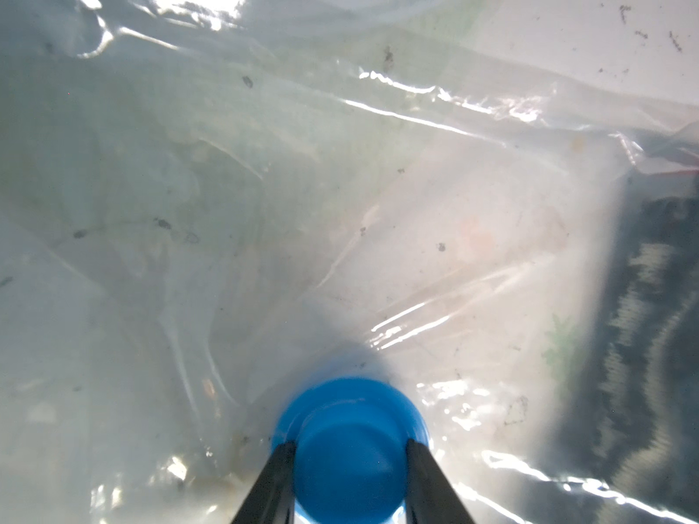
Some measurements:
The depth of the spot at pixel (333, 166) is 3.8 inches.
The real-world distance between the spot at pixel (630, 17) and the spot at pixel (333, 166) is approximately 5.3 inches.
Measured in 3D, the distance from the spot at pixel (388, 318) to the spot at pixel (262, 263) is 1.8 inches.
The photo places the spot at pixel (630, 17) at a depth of 4.7 inches.
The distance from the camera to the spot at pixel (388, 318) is 4.0 inches.
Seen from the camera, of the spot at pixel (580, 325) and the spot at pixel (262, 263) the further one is the spot at pixel (580, 325).
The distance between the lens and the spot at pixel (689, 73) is 5.0 inches.
